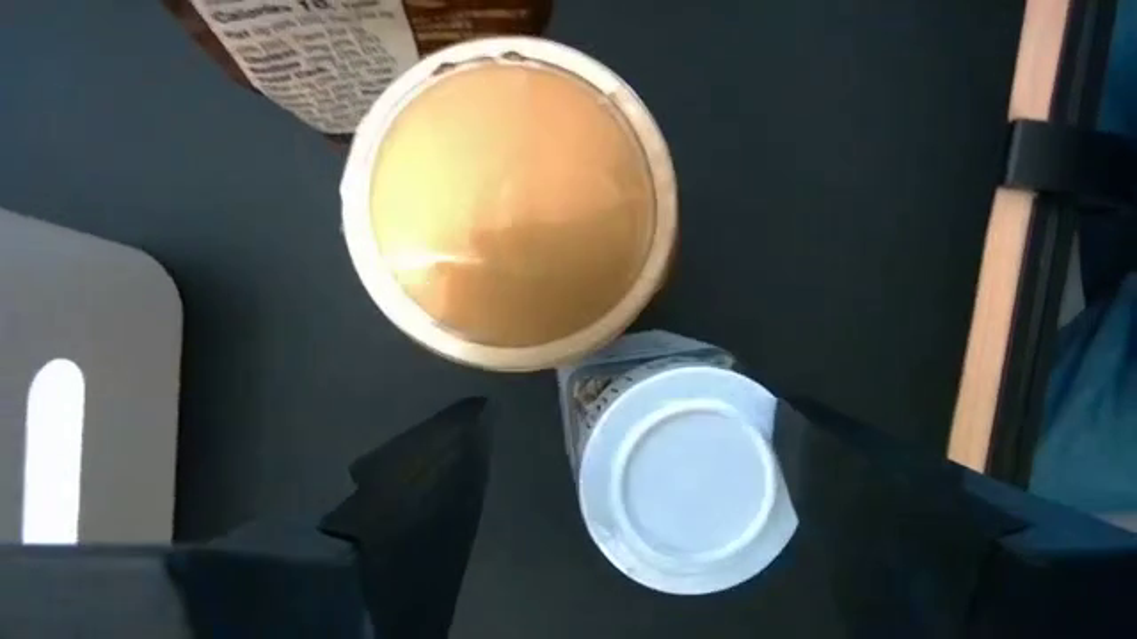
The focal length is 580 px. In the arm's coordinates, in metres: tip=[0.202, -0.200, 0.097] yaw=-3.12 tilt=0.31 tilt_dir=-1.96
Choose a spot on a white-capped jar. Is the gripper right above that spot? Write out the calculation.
White-capped jar: pixel (684, 471)
Going straight down, the gripper lands at: (626, 425)
Offset right in the image ≈ 0.009 m
Offset up in the image ≈ -0.008 m
Image right, in the arm's axes = (cos(yaw), sin(yaw)) = (cos(-3.12), sin(-3.12)) = (-1.000, -0.022)
Image up, in the arm's axes = (-sin(yaw), cos(yaw)) = (0.022, -1.000)
Move = offset right × image right + offset up × image up = 0.009 × (-1.000, -0.022) + (-0.008) × (0.022, -1.000) = (-0.009, 0.008) m
Target = tip + move = (0.202, -0.200) + (-0.009, 0.008) = (0.193, -0.192) m
Length of the move = √((-0.009)² + 0.008²) = 0.012 m
Lined up (within 0.02 m)? 0.012 < 0.02, so yes
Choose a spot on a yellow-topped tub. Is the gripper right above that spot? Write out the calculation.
Yellow-topped tub: pixel (510, 196)
Going straight down, the gripper lands at: (626, 425)
Offset right in the image ≈ -0.022 m
Offset up in the image ≈ 0.042 m
Image right, in the arm's axes = (cos(yaw), sin(yaw)) = (cos(-3.12), sin(-3.12)) = (-1.000, -0.022)
Image up, in the arm's axes = (-sin(yaw), cos(yaw)) = (0.022, -1.000)
Move = offset right × image right + offset up × image up = -0.022 × (-1.000, -0.022) + 0.042 × (0.022, -1.000) = (0.023, -0.042) m
Target = tip + move = (0.202, -0.200) + (0.023, -0.042) = (0.225, -0.242) m
Length of the move = √(0.023² + (-0.042)²) = 0.048 m
Lined up (within 0.02 m)? 0.048 ≥ 0.02, so no
